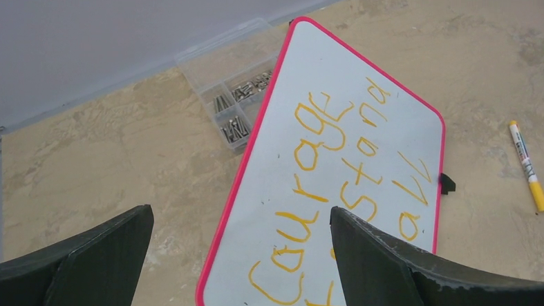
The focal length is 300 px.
Robot self-check: advance 10 cm in gripper direction; still short of the board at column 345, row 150? (yes/no)
=> yes
State the lateral offset of the board with respect to the gripper tips.
=> right: 11.1 cm
